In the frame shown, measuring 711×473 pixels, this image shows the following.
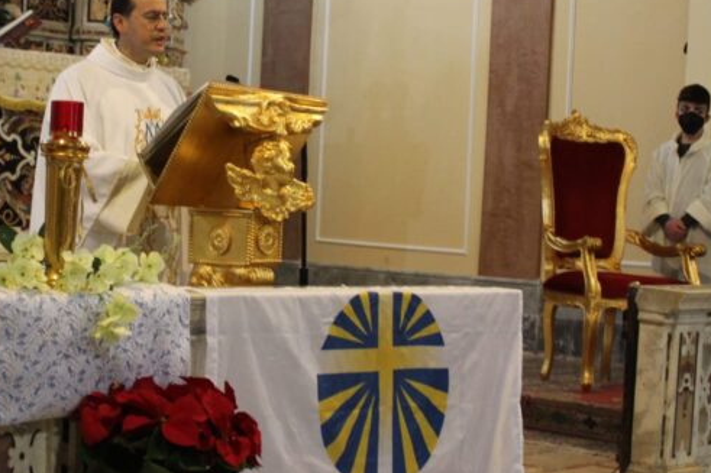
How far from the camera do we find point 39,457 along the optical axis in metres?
3.41

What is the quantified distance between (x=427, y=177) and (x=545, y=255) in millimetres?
2363

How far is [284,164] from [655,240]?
13.3 feet

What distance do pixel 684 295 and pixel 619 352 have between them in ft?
10.9

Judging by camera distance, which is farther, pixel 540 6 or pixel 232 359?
pixel 540 6

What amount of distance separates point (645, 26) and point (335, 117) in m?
2.58

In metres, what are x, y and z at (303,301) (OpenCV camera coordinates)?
(-0.14, 0.17, 3.89)

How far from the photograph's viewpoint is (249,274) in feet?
13.6

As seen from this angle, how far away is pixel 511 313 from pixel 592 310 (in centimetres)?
268

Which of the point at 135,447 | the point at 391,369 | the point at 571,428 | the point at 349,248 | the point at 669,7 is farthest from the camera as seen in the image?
the point at 349,248

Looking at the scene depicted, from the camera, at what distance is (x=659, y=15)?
8560 mm

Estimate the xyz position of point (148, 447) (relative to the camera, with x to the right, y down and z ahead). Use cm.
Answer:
(-46, 47, 324)

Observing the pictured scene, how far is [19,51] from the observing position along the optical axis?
674 cm

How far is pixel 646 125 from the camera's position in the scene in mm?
8594

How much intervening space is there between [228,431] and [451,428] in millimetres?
1166

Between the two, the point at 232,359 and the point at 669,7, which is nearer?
the point at 232,359

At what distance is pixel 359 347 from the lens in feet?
13.2

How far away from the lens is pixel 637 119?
8630 mm

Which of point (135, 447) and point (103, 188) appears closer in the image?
point (135, 447)

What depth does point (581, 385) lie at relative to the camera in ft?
23.9

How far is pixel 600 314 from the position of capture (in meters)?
7.14

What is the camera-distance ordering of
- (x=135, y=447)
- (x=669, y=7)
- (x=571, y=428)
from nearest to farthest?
(x=135, y=447) → (x=571, y=428) → (x=669, y=7)

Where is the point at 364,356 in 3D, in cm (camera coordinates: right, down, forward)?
(2, 33, 404)
